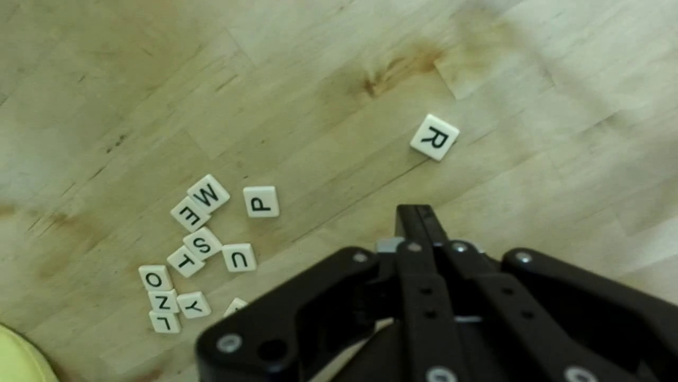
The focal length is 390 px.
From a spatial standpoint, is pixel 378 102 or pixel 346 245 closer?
pixel 378 102

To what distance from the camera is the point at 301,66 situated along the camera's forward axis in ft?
0.638

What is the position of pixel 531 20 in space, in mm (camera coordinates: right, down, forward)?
(85, -77, 175)

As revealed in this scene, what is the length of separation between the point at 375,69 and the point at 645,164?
14.4cm

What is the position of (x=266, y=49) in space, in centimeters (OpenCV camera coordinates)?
(-3.8, -7.1, 19.3)

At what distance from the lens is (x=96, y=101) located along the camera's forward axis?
0.215 metres

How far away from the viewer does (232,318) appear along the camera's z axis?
3.71 inches

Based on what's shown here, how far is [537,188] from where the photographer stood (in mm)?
208

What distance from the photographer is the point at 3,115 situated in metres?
0.226

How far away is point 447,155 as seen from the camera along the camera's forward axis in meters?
0.206

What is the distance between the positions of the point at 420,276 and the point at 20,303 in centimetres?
33.0

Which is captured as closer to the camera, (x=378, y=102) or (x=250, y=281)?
(x=378, y=102)

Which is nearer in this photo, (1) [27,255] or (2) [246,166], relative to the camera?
(2) [246,166]

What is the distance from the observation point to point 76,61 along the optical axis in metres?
0.207

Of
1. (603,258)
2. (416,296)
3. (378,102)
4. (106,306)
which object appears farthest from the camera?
(106,306)

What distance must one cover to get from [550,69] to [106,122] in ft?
0.769

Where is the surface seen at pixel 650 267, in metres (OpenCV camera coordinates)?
(0.174, 0.042, 0.220)

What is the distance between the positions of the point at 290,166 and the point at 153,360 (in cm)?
20.4

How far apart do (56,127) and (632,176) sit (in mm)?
316

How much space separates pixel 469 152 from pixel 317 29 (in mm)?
98

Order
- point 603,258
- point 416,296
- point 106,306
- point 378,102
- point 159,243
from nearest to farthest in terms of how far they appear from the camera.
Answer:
1. point 416,296
2. point 378,102
3. point 603,258
4. point 159,243
5. point 106,306

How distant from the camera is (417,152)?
20.7 cm

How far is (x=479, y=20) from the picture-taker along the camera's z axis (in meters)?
0.177
